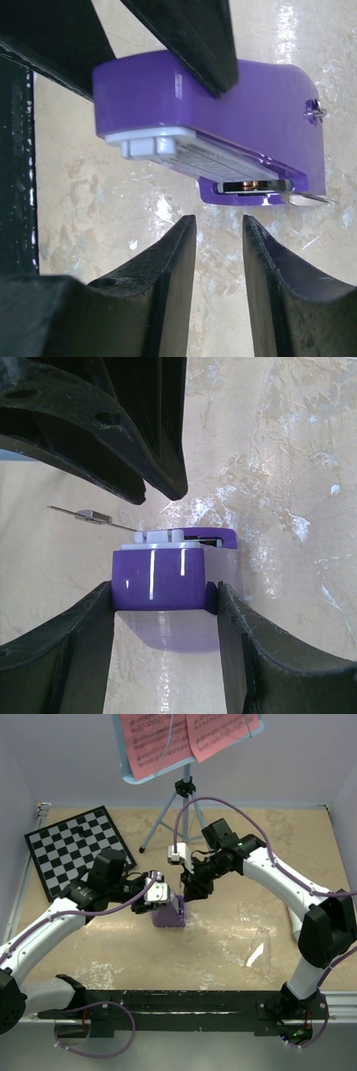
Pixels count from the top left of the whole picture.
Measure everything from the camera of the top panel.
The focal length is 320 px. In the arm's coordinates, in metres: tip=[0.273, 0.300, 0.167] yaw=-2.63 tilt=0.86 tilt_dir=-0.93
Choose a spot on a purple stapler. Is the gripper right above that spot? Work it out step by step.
Purple stapler: at (249, 97)
Spot straight below the gripper: (242, 217)
Offset right in the image ≈ 0.016 m
Offset up in the image ≈ 0.063 m
Image right, in the arm's axes = (cos(yaw), sin(yaw)) = (cos(-2.63), sin(-2.63)) = (-0.872, -0.490)
Image up, in the arm's axes = (-sin(yaw), cos(yaw)) = (0.490, -0.872)
Move = offset right · image right + offset up · image up = 0.016 · (-0.872, -0.490) + 0.063 · (0.490, -0.872) = (0.017, -0.063) m
Target = tip + move = (0.273, 0.300) + (0.017, -0.063) = (0.290, 0.237) m
Distance to move = √(0.017² + (-0.063)²) = 0.065 m
Lined up (within 0.02 m)? 0.065 ≥ 0.02, so no
